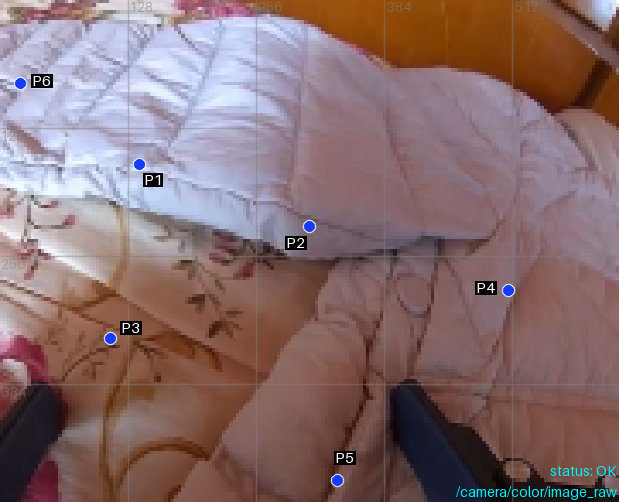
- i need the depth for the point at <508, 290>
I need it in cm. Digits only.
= 14.8
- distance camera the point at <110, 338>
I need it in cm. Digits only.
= 11.2
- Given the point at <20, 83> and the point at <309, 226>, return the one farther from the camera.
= point at <20, 83>
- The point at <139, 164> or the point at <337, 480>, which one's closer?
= point at <337, 480>
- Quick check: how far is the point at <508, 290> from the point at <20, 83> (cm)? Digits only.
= 25.1
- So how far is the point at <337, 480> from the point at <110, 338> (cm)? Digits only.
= 7.9
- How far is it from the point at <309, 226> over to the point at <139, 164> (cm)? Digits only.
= 6.7
